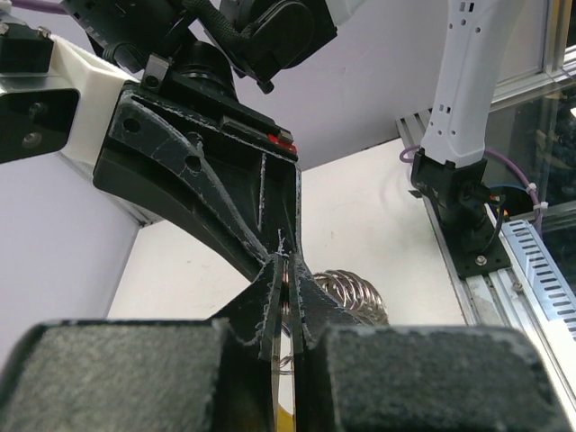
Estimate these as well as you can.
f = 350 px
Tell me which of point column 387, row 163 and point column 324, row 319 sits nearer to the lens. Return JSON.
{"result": "point column 324, row 319"}
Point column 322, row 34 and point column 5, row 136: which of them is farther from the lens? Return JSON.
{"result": "point column 322, row 34"}
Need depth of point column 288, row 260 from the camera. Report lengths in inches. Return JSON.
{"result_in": 5.3}
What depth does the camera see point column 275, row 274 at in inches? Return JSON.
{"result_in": 4.6}
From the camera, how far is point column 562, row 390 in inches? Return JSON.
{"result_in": 14.7}
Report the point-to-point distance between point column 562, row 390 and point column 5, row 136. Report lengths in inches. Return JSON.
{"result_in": 20.6}
